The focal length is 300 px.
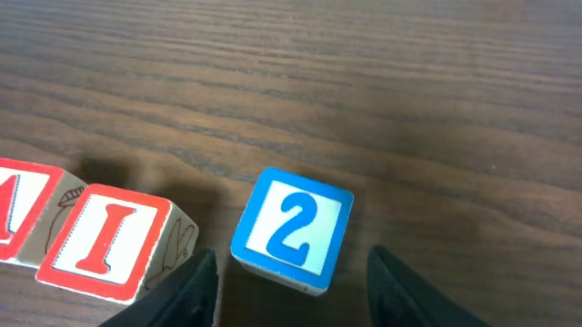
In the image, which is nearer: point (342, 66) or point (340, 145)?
point (340, 145)

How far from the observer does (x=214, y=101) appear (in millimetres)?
146

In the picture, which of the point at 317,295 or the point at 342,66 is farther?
the point at 342,66

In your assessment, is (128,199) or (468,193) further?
(468,193)

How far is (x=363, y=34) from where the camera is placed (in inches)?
6.61

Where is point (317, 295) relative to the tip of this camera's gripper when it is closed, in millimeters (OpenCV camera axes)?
(11, 13, 10)

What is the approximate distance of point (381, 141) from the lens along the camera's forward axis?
134 millimetres

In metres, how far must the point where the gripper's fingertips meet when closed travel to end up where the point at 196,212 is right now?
0.047

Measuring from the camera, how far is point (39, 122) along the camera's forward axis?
0.141m

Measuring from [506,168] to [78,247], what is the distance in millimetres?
162

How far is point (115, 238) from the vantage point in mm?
84

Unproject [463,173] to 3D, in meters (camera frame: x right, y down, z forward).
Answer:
(0.075, 0.005, 0.126)

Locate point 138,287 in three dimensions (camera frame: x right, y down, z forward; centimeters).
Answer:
(-4.0, 3.4, 7.8)

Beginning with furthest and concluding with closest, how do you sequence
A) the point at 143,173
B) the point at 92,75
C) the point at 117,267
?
the point at 92,75
the point at 143,173
the point at 117,267

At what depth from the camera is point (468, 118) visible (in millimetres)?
140

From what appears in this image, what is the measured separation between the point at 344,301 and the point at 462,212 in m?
0.060

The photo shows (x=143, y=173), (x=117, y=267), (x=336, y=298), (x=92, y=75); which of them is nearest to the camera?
(x=117, y=267)

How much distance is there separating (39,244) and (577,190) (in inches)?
7.86

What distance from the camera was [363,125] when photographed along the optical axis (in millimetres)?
138

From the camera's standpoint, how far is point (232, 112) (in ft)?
0.469

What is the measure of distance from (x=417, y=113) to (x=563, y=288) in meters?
0.085

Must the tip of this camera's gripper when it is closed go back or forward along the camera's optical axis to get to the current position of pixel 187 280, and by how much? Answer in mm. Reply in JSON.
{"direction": "back", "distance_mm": 21}

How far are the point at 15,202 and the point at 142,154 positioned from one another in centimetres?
4.9

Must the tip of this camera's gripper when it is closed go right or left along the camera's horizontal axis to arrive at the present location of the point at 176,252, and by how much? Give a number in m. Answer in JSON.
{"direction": "left", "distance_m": 0.037}

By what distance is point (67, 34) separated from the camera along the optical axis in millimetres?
170

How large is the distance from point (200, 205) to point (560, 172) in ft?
0.506

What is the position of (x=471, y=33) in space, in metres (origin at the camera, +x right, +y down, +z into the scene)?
(0.105, -0.074, 0.168)
